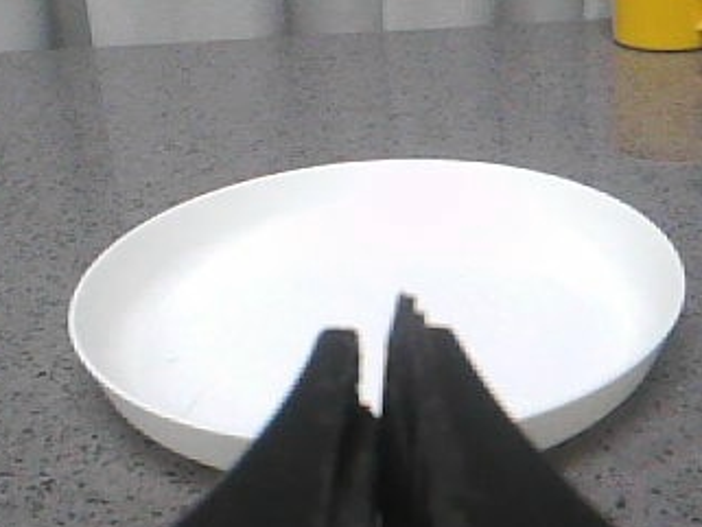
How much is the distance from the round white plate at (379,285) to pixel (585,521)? About 28.8 centimetres.
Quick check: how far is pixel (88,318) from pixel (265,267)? About 7.6 centimetres.
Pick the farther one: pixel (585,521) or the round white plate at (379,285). The round white plate at (379,285).
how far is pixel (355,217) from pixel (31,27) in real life About 39.9 centimetres.
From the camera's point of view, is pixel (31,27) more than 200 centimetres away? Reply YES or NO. NO.
